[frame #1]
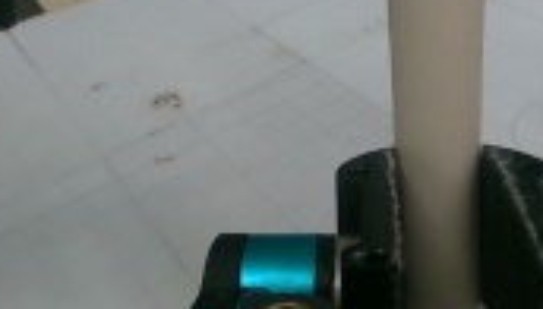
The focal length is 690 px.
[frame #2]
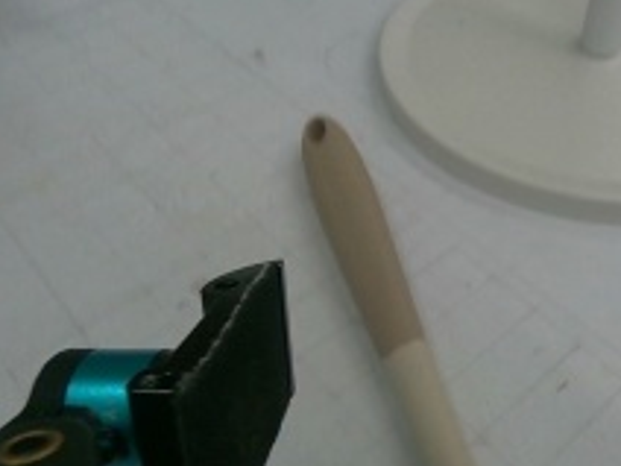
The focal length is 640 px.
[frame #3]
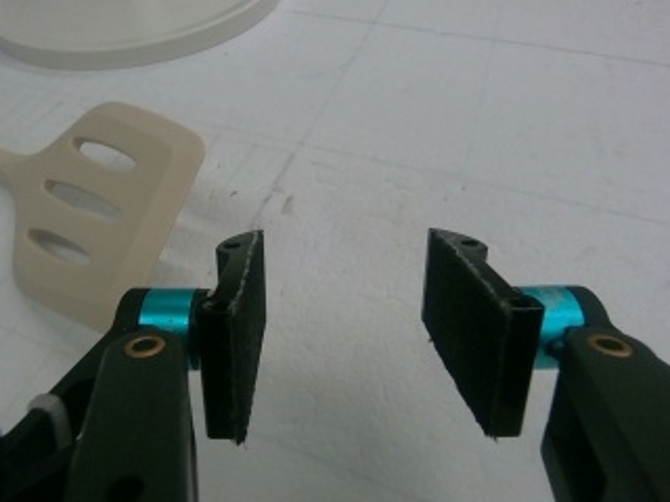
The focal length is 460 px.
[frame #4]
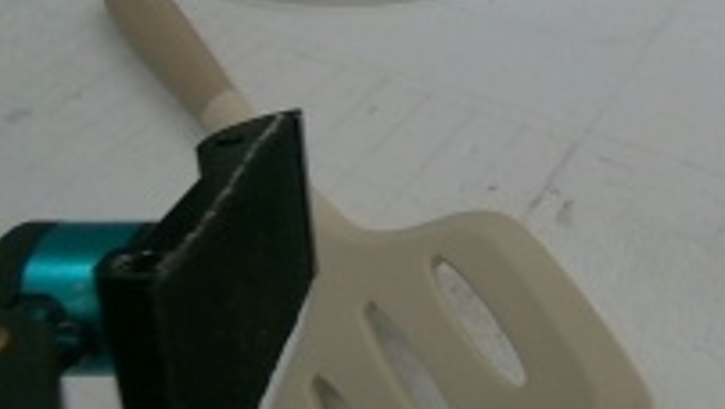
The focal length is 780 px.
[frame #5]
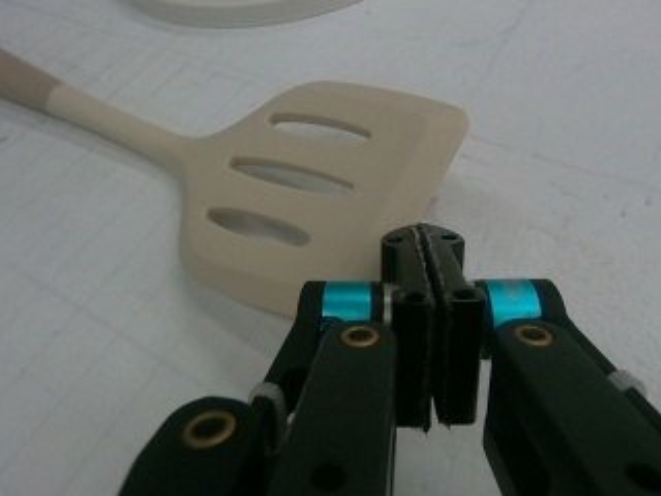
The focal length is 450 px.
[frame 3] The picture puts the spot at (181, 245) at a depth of 17.4 centimeters.
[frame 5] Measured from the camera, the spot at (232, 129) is 18.9 centimeters away.
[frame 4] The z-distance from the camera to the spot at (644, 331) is 19.8 centimeters.
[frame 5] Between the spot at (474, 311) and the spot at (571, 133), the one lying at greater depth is the spot at (571, 133).
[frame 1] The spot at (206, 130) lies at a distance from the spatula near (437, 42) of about 28.0 centimeters.
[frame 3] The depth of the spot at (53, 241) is 17.1 centimeters.
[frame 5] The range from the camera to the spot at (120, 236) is 17.4 centimeters.
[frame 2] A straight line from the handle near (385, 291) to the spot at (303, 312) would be 2.9 centimeters long.
